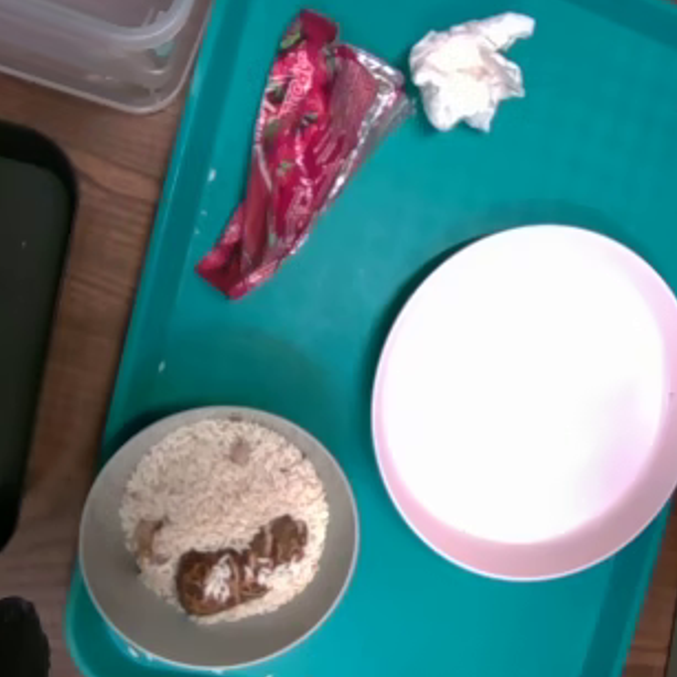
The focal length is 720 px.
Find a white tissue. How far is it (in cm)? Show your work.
Location: (464, 73)
Opposite edges: (411, 72), (519, 72)
Size in pixels = 519 − 411 = 108 px
True size ≈ 5.1 cm
Distance from the camera = focal length × true size / size in pixels = 720 × 5.1 / 108 = 34.0 cm
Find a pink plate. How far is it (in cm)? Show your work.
Location: (536, 384)
Opposite edges: (536, 226), (536, 578)
Size in pixels = 578 − 226 = 352 px
True size ≈ 18.9 cm
Distance from the camera = focal length × true size / size in pixels = 720 × 18.9 / 352 = 38.7 cm
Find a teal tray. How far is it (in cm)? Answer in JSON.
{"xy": [455, 658], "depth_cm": 40.1}
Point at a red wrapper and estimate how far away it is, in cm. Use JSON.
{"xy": [336, 104], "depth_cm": 32.8}
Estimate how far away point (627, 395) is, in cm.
40.1
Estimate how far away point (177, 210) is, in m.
0.328
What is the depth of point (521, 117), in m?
0.373
